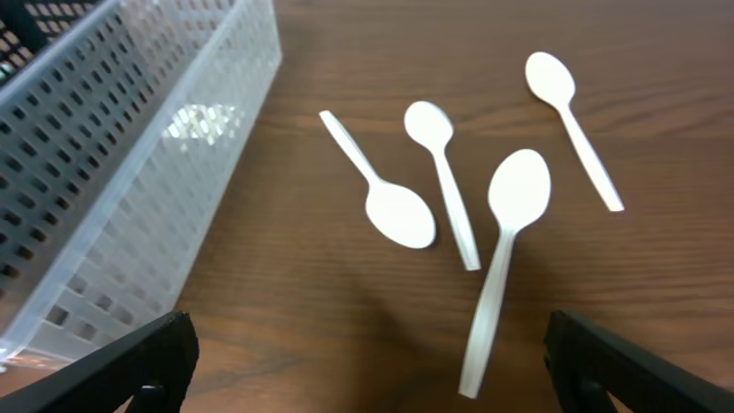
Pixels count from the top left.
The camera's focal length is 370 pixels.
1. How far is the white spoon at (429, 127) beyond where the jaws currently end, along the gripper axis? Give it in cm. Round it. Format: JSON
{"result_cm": 23}
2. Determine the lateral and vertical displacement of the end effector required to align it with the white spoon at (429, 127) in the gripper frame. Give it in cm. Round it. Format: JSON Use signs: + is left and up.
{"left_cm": -5, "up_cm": 0}
